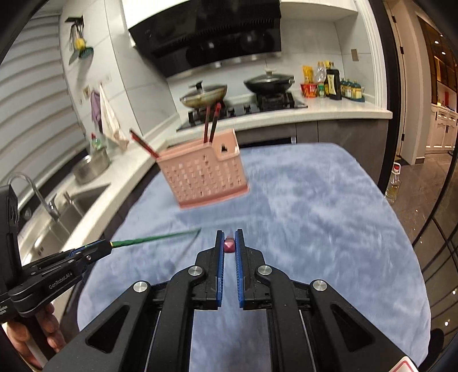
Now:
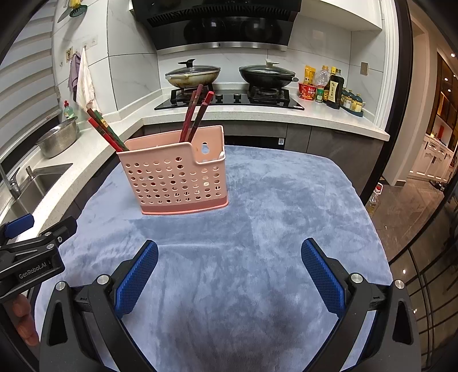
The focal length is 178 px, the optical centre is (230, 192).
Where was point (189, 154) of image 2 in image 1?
[212, 154]
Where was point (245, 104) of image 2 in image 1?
[255, 113]
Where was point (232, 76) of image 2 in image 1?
[238, 90]
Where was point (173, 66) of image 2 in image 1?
[185, 90]
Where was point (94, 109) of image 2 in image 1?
[121, 137]
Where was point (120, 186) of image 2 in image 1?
[157, 193]
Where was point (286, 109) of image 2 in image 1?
[292, 110]
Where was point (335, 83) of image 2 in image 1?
[332, 76]
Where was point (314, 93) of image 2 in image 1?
[316, 89]
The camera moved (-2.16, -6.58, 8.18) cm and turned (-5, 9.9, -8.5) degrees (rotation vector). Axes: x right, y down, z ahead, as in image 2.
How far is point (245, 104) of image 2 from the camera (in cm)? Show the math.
In image 1: (255, 113)
Lens distortion: too large to triangulate
Depth ≈ 78.1 cm
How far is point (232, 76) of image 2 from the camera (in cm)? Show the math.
In image 1: (238, 90)
Lens distortion: too large to triangulate
Depth ≈ 107.1 cm
